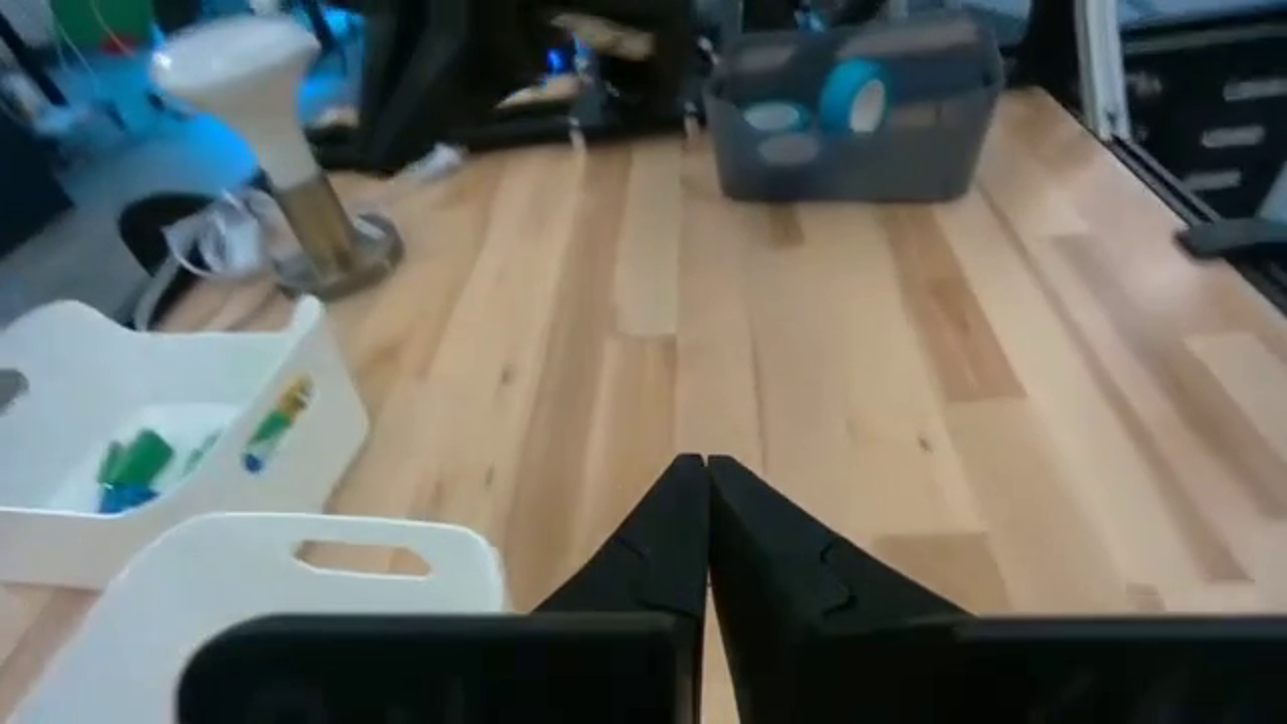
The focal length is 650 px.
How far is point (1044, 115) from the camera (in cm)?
53.1
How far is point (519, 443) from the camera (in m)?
0.35
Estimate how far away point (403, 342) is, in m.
0.43
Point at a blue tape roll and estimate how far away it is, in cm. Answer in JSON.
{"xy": [855, 89], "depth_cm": 46.2}
